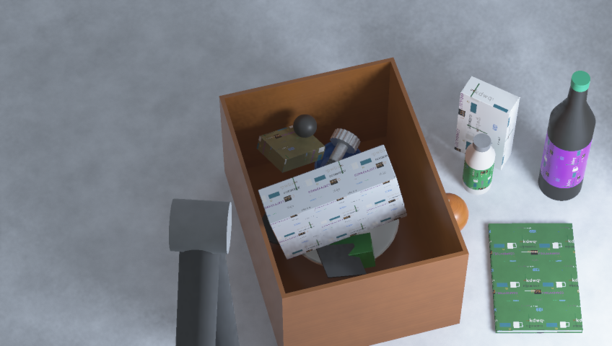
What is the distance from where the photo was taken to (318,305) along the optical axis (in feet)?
9.251

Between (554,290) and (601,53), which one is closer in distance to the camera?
(554,290)

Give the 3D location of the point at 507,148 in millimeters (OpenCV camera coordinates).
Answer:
(349, -42, 3142)

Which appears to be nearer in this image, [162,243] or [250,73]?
[162,243]

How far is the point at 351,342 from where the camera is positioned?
2948 millimetres

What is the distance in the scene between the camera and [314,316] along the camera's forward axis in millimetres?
2844

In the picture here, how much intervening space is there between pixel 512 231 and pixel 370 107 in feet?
1.055

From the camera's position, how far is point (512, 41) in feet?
10.926

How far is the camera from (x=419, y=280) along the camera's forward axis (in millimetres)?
2842

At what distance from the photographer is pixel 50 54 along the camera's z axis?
130.61 inches

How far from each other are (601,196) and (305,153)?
1.746ft

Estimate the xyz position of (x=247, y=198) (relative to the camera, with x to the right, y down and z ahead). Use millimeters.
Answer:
(-93, 41, 2917)

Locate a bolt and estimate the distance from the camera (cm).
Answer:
[343,144], 303.9 cm

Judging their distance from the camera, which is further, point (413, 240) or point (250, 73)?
point (250, 73)

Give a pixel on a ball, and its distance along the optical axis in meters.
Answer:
(304, 125), 3.015 meters

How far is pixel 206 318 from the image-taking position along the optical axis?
2.298 meters

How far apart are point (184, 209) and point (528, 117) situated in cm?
113.5

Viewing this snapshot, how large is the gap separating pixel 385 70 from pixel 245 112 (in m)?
0.245

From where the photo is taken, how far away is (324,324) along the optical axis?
9.428 ft
